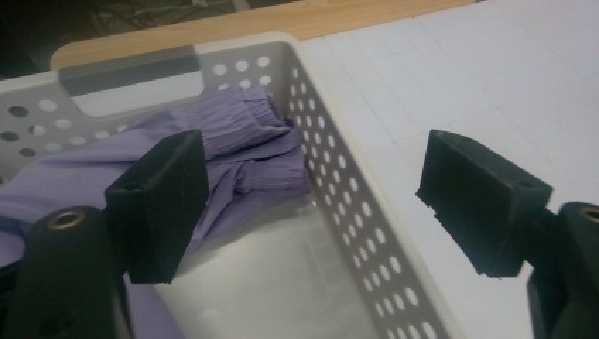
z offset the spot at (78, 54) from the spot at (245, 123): 15.0 centimetres
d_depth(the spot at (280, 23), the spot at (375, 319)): 18.7 centimetres
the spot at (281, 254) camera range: 20.9 centimetres
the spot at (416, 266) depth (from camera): 12.8 centimetres
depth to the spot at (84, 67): 17.8 centimetres
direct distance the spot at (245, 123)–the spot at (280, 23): 24.6 centimetres
